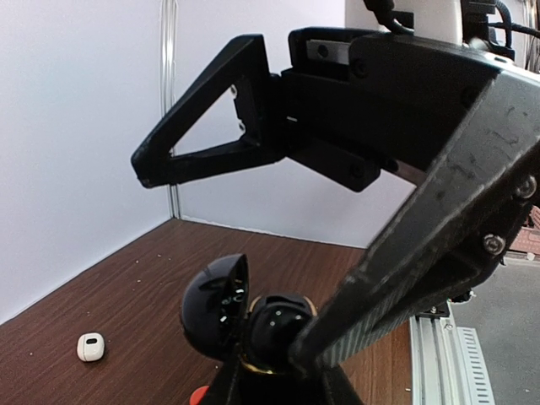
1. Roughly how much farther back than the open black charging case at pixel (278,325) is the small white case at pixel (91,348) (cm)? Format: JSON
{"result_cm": 26.3}
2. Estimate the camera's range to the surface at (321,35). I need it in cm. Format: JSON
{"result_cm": 10.9}
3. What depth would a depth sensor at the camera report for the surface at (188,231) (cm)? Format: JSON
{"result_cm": 79.4}
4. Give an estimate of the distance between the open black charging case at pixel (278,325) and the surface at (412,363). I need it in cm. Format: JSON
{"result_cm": 40.0}
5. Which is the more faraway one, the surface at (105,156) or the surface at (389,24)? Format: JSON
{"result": "surface at (105,156)"}
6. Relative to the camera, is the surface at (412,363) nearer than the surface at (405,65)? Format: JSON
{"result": false}
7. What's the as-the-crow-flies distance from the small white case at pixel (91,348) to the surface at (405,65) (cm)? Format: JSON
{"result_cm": 48.5}
